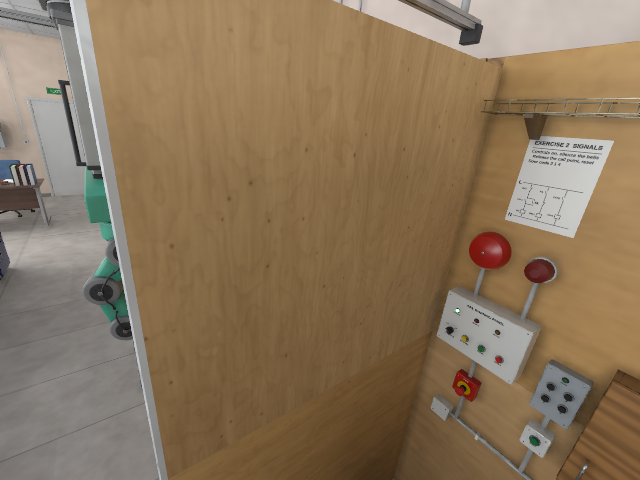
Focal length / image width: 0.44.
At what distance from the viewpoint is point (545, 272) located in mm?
961

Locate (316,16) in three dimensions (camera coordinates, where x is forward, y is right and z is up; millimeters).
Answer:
(584, -7, 445)

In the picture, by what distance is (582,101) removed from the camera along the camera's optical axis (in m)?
0.874

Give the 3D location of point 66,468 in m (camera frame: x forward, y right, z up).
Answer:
(1.755, -1.515, -1.366)

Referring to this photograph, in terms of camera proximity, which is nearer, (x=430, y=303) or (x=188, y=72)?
(x=188, y=72)

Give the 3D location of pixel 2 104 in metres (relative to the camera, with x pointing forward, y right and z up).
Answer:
(5.926, -6.410, 2.736)

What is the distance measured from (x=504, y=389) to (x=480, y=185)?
32.75 inches

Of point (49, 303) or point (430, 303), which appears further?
point (49, 303)

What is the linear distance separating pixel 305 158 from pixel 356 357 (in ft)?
2.555

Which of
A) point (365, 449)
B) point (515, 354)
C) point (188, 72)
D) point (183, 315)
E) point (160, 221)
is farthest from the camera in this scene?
point (365, 449)

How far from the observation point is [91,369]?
242.9 cm

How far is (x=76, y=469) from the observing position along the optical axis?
175.4 cm

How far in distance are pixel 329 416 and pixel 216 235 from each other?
35.42 inches

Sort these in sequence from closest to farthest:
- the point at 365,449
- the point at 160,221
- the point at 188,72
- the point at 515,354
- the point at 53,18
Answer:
the point at 188,72, the point at 160,221, the point at 53,18, the point at 515,354, the point at 365,449

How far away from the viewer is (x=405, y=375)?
1.421 m

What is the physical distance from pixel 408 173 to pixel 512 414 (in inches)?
42.24

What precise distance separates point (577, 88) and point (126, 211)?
123.4cm

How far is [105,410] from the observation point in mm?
2110

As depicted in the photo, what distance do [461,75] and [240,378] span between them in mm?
1104

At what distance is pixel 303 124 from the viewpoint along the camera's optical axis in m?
0.648

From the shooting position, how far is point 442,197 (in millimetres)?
1079

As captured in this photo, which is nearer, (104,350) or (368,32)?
(368,32)

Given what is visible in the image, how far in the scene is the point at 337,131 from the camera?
2.320ft
